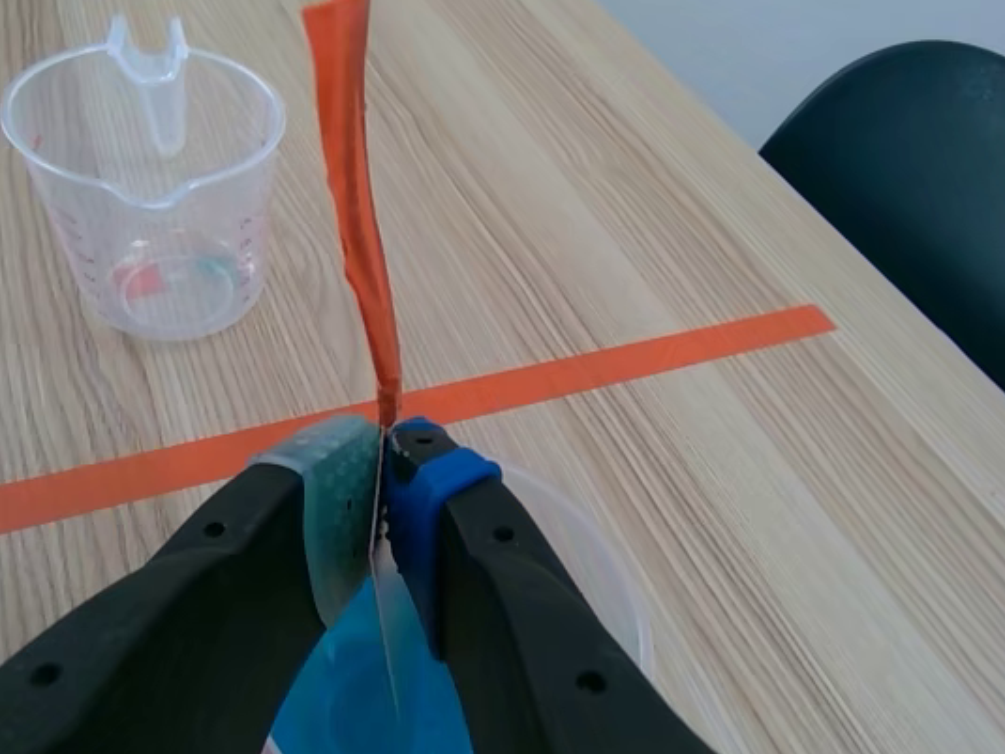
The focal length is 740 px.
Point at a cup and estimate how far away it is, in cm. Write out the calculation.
Pixel: (149, 151)
Edges: (106, 40), (238, 317)
Span in the image = √((238 - 106)² + (317 - 40)²) = 307 px
True span ≈ 11.3 cm
Depth = focal length × true span / span in the image = 740 × 11.3 / 307 = 27.2 cm
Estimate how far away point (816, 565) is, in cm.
29.2
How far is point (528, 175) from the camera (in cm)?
41.8
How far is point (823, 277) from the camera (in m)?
0.407
